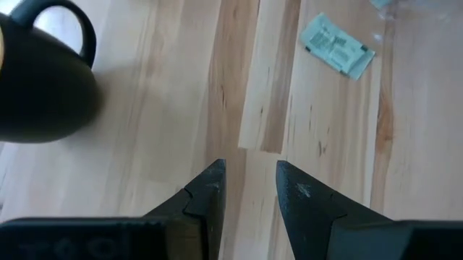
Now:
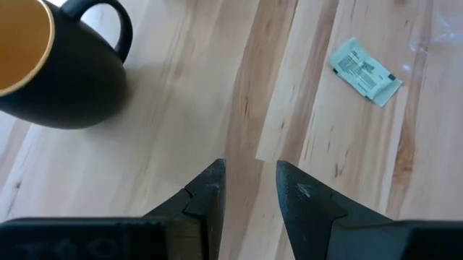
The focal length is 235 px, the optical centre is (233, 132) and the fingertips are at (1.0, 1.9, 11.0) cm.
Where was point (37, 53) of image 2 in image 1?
out of view
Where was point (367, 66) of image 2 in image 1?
[339, 40]
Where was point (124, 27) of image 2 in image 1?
[86, 32]
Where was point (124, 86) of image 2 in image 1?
[95, 91]
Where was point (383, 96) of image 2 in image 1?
[358, 68]
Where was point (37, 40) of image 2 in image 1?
out of view
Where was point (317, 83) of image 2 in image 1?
[291, 63]
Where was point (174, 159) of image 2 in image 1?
[157, 158]
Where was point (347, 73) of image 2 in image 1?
[319, 50]
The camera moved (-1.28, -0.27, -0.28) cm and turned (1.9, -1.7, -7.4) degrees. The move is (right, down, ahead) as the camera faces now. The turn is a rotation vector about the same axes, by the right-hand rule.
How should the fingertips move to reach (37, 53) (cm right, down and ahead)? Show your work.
Match in image 1: out of view, so can't triangulate
Estimated depth ≈ 21.9 cm
Right of the camera ≈ -18.5 cm
Down from the camera ≈ -7.5 cm
Offset = (right, down, depth) − fingertips = (-18.5, -7.5, 21.9) − (1.0, 1.9, 11.0) = (-19.5, -9.4, 10.9) cm
If I closed now, would that point be between the fingertips? no
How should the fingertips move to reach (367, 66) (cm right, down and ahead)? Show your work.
Match in image 1: (339, 40)
Lens distortion: small, but there's too little parallax to triangulate reliably
Estimated depth ≈ 24.0 cm
Right of the camera ≈ 13.9 cm
Down from the camera ≈ -6.9 cm
Offset = (right, down, depth) − fingertips = (13.9, -6.9, 24.0) − (1.0, 1.9, 11.0) = (12.9, -8.8, 13.0) cm
If I closed now, would that point be between the fingertips? no
